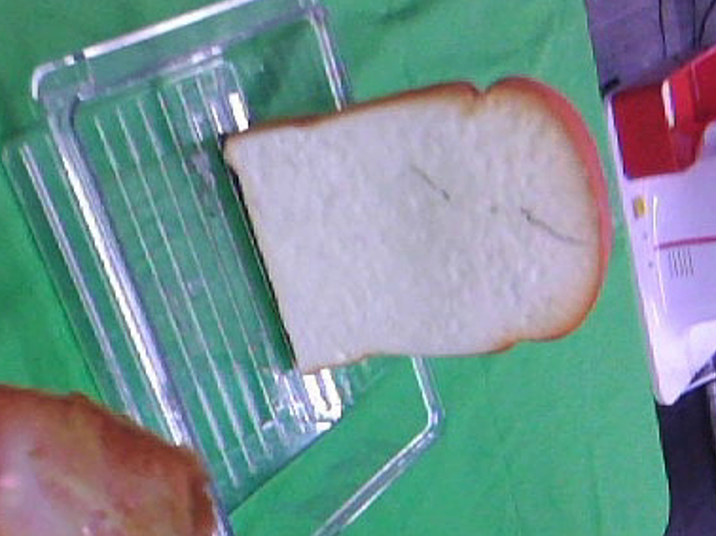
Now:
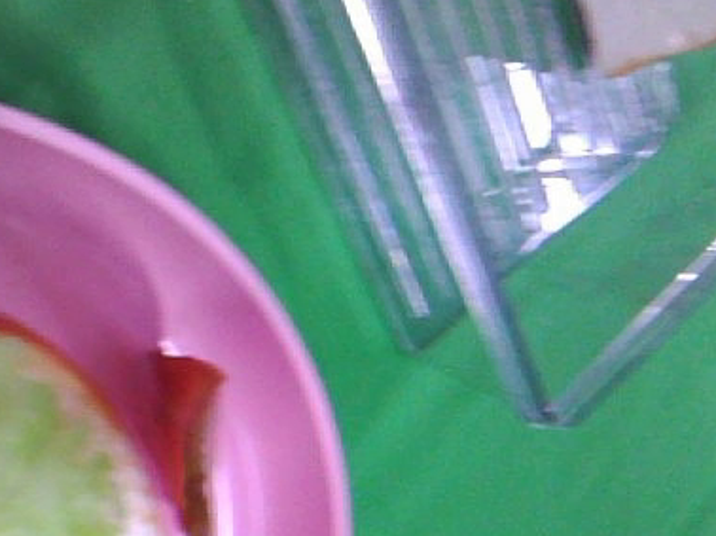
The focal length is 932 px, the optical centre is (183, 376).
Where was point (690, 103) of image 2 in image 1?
[360, 392]
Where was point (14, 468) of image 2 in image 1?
out of view
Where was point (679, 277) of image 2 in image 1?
[342, 512]
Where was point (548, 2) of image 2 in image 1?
[264, 326]
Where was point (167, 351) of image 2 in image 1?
out of view
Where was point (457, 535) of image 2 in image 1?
out of view
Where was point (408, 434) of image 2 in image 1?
out of view
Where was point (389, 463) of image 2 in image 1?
out of view
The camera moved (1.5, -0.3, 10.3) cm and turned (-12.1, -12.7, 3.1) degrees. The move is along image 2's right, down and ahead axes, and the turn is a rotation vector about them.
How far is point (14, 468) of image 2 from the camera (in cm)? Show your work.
Match in image 1: out of view, so can't triangulate
Estimated depth ≈ 17.3 cm
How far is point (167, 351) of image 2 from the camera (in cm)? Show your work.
Match in image 1: out of view, so can't triangulate
Estimated depth ≈ 20.3 cm
